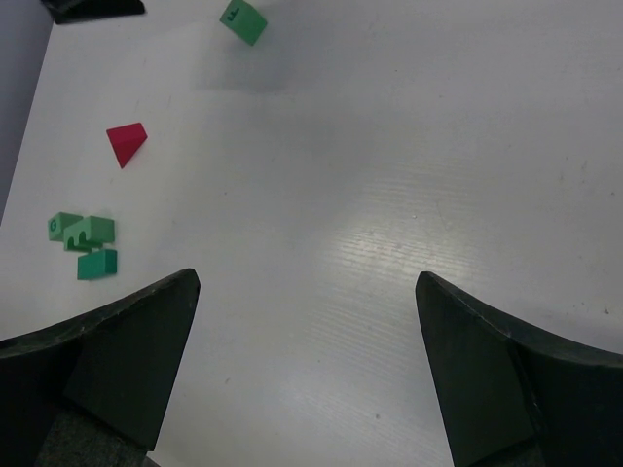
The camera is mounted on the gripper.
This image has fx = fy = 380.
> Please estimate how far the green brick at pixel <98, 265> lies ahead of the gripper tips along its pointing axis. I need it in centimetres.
17.6 cm more.
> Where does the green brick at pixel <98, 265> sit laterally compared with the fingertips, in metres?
0.259 m to the left, roughly.
